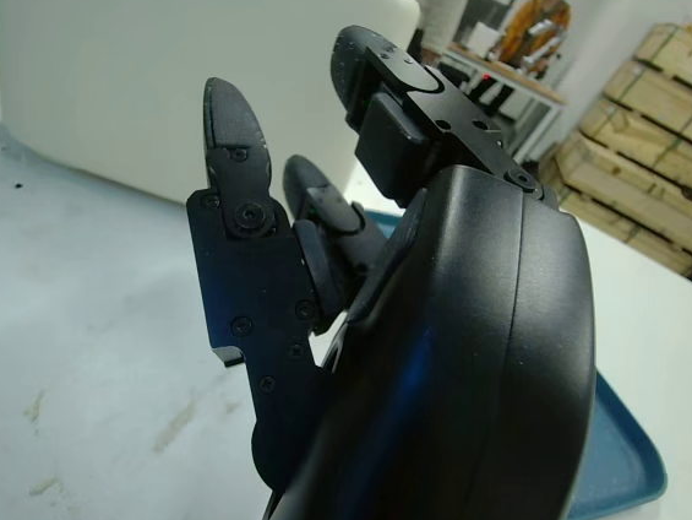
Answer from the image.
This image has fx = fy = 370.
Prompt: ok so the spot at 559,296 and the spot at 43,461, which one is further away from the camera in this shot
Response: Of the spot at 559,296 and the spot at 43,461, the camera is farther from the spot at 43,461.

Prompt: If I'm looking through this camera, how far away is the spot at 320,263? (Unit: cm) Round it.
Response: The camera is separated from the spot at 320,263 by 8 centimeters.

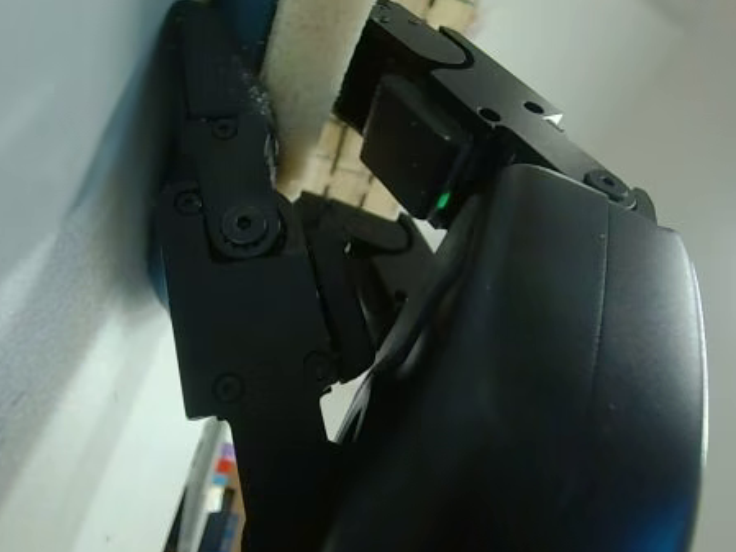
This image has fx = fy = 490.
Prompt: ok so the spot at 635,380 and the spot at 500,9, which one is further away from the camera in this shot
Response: Of the spot at 635,380 and the spot at 500,9, the camera is farther from the spot at 500,9.

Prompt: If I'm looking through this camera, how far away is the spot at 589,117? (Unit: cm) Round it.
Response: The camera is separated from the spot at 589,117 by 340 centimeters.

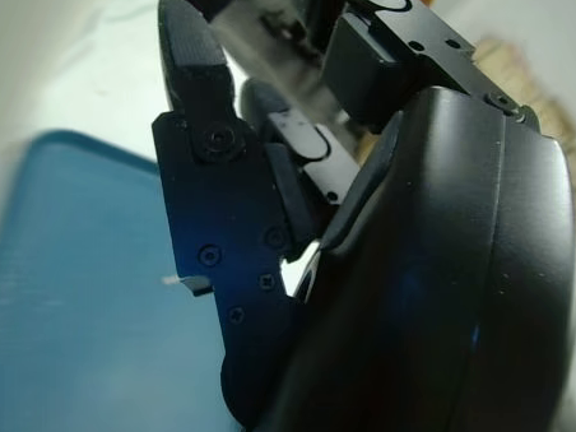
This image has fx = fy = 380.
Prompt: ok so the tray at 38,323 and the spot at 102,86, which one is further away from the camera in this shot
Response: Of the tray at 38,323 and the spot at 102,86, the camera is farther from the spot at 102,86.

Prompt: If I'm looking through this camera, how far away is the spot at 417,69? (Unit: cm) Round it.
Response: The camera is separated from the spot at 417,69 by 9 centimeters.

